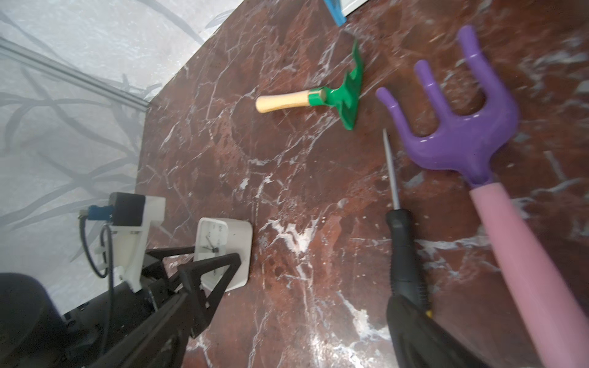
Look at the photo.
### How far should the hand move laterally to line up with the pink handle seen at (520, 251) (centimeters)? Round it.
Roughly 14 centimeters right.

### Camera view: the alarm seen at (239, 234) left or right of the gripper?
I'm going with left.

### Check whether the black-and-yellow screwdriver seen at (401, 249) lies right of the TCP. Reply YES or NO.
YES

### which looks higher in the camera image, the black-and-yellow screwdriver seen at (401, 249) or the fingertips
In the camera image, the black-and-yellow screwdriver seen at (401, 249) appears higher than the fingertips.

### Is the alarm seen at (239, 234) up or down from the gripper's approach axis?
In the end effector's frame, the vertical direction toward the alarm seen at (239, 234) is down.

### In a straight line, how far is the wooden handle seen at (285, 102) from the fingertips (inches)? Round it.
Estimated at 9 inches.

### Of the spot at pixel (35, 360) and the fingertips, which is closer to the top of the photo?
The fingertips are closer to the top edge than the spot at pixel (35, 360).

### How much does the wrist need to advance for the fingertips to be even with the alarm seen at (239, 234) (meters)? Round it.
Something like 0.16 meters.

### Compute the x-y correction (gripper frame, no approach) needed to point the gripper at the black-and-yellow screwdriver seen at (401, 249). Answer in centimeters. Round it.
It's 9 centimeters right and 3 centimeters down in the gripper's frame.

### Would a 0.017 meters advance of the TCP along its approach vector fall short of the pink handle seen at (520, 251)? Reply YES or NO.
YES

